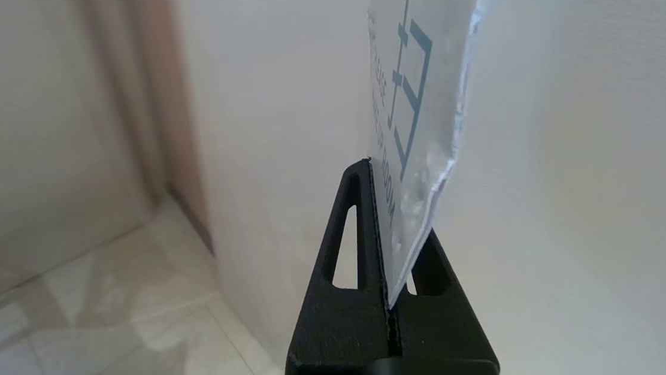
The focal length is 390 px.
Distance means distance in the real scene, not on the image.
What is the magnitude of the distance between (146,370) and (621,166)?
857mm

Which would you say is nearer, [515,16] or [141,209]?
[515,16]

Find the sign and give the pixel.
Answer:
(417, 103)

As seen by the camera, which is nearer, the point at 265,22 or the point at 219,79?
the point at 265,22

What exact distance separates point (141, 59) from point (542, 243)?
0.72m

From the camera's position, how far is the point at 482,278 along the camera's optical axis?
0.674 feet

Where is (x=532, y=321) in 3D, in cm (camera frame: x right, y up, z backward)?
(10.1, -6.8, -19.3)

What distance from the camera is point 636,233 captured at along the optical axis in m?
0.13

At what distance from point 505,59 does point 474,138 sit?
37 millimetres

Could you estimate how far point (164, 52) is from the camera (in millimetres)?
571

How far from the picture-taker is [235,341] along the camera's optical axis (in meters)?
0.80

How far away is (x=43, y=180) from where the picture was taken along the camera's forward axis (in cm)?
68.9

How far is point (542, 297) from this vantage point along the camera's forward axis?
0.590 ft

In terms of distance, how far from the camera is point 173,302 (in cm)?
83.4

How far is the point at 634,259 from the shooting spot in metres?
0.14

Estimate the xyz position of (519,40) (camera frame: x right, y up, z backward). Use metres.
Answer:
(0.065, 0.051, -0.133)

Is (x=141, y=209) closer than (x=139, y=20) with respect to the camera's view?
No

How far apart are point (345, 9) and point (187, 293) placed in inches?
31.62
